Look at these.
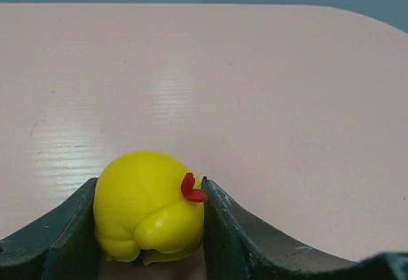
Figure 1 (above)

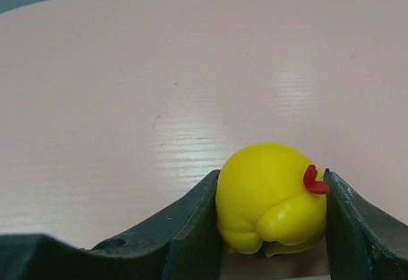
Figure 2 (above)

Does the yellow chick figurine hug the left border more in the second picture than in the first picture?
no
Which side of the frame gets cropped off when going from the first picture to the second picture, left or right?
right
